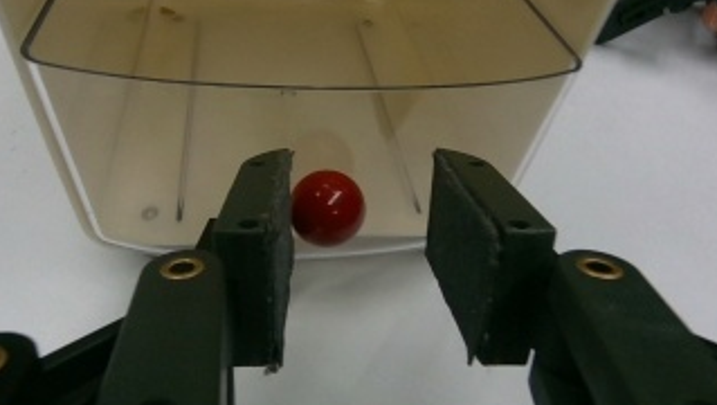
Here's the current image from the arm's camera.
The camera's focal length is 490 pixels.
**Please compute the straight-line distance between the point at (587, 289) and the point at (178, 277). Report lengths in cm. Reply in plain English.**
Straight-line distance, the point at (587, 289) to the point at (178, 277): 5.9 centimeters.

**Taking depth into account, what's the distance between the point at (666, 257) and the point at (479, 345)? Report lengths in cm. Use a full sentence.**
distance from the point at (666, 257) to the point at (479, 345) is roughly 14.3 centimeters

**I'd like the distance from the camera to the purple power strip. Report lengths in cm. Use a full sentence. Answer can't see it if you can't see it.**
can't see it

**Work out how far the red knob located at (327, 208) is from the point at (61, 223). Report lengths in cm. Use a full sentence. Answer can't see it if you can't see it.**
The segment joining the red knob located at (327, 208) and the point at (61, 223) has a length of 10.7 centimeters.

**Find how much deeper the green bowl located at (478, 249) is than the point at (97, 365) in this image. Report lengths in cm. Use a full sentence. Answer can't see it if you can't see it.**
can't see it

